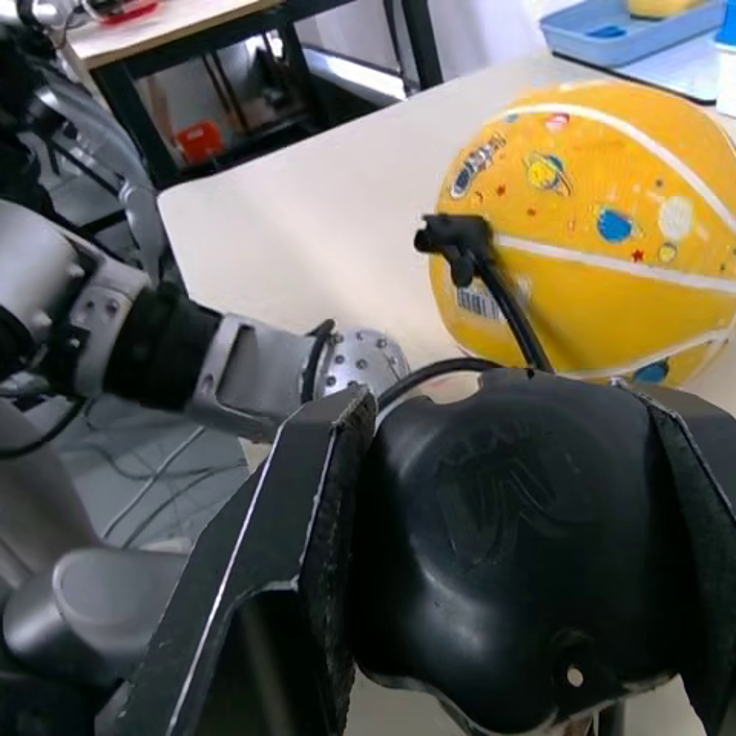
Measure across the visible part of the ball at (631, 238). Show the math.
True size ≈ 15.4 cm
Endpoints: (527, 96), (717, 354)
Size in pixels = √((717 − 527)² + (354 − 96)²) = 320 px
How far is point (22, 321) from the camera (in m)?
0.252
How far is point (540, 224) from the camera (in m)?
0.259
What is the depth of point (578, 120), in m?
0.264
